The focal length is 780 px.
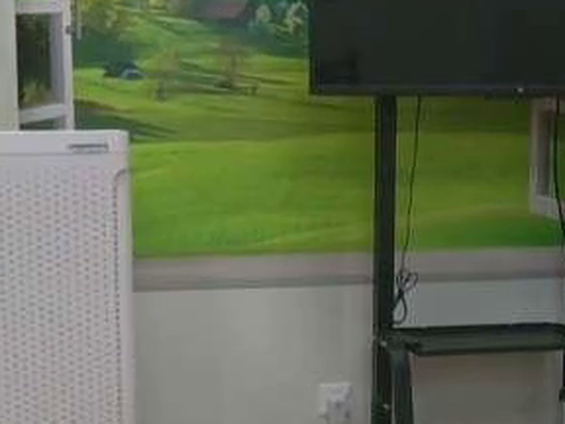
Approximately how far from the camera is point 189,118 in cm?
193.3

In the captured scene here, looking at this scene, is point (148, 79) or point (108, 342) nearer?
point (108, 342)

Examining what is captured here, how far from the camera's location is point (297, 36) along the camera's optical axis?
197.1 centimetres

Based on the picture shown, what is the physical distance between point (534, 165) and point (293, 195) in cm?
63.7

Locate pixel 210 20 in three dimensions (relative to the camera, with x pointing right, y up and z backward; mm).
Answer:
(-181, 469, -1933)

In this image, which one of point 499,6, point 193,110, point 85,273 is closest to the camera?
point 85,273

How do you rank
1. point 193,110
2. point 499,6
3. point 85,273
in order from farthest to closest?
point 193,110 > point 499,6 > point 85,273

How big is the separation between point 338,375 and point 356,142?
60.6 cm

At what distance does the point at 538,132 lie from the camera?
6.854 feet

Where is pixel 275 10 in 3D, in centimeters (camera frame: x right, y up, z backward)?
(-2.3, 49.4, -196.0)

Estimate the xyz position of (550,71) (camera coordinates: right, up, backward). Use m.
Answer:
(0.592, 0.310, -1.822)

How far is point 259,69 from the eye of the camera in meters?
1.959

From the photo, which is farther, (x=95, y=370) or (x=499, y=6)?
(x=499, y=6)

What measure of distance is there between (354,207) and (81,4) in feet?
2.764

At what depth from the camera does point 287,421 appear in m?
2.008

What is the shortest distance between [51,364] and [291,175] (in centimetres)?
83.5

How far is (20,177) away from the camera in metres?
1.360

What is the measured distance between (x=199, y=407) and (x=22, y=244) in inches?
31.29

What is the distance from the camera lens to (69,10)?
1.873 metres

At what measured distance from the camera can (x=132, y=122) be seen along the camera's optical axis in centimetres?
189.9

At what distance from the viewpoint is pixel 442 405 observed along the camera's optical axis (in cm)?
207.9

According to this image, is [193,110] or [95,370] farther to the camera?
[193,110]

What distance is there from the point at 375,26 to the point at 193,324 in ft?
2.755
